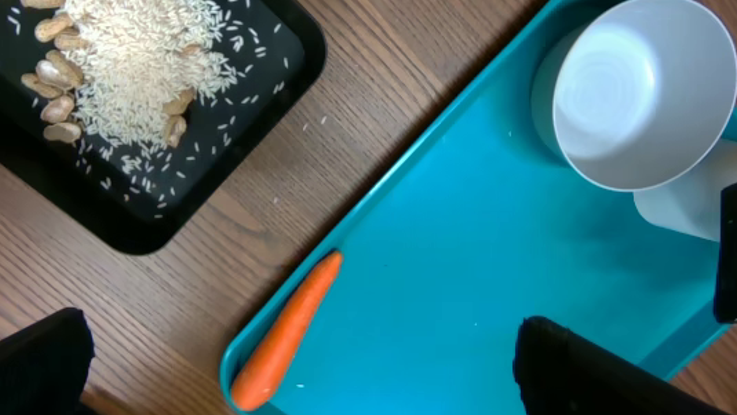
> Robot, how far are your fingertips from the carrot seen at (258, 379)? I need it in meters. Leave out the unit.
0.254
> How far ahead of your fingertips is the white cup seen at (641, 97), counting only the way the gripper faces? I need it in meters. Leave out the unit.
0.238
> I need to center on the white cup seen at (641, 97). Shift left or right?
right
